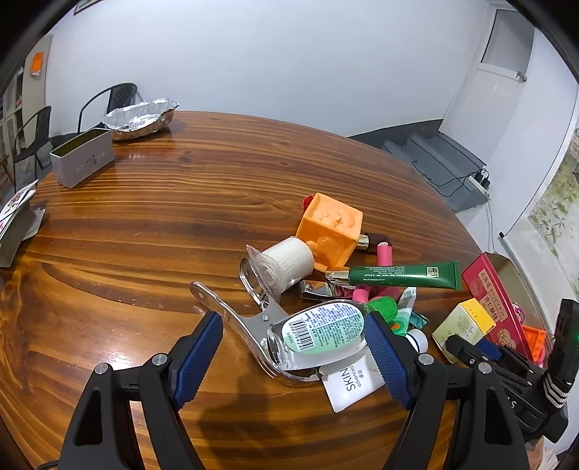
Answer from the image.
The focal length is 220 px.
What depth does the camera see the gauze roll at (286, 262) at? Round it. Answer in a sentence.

The gauze roll at (286, 262) sits 18 cm from the camera.

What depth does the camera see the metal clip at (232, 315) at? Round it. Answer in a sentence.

The metal clip at (232, 315) sits 15 cm from the camera.

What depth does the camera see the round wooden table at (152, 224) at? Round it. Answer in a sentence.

The round wooden table at (152, 224) sits 21 cm from the camera.

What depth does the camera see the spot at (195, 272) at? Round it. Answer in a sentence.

The spot at (195, 272) sits 19 cm from the camera.

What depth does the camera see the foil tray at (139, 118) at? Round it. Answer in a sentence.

The foil tray at (139, 118) sits 40 cm from the camera.

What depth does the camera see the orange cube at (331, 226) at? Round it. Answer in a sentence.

The orange cube at (331, 226) sits 20 cm from the camera.

